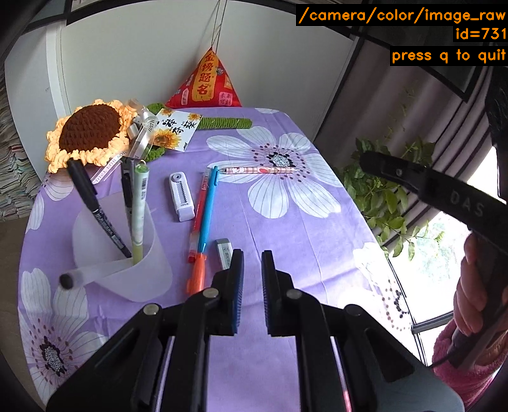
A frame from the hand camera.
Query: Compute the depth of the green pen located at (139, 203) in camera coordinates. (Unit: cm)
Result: 12.5
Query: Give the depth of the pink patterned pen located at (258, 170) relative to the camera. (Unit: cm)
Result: 31.1
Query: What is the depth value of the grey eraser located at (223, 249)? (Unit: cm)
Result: 21.5
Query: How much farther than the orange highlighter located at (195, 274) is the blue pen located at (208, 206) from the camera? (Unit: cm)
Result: 5.7
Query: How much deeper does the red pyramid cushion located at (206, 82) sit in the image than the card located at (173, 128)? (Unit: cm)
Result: 12.4
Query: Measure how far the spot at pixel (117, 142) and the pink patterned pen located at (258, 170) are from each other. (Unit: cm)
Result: 24.7
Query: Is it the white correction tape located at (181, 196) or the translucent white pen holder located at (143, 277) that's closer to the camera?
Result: translucent white pen holder
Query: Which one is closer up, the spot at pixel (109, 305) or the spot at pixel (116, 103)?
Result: spot at pixel (109, 305)
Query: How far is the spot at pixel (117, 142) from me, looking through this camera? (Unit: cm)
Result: 25.2
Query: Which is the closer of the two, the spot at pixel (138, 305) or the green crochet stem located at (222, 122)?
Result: spot at pixel (138, 305)
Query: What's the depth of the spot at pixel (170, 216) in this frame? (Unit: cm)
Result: 23.4
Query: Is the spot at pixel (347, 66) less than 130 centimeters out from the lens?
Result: Yes
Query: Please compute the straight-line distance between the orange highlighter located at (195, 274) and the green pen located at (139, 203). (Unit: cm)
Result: 10.1
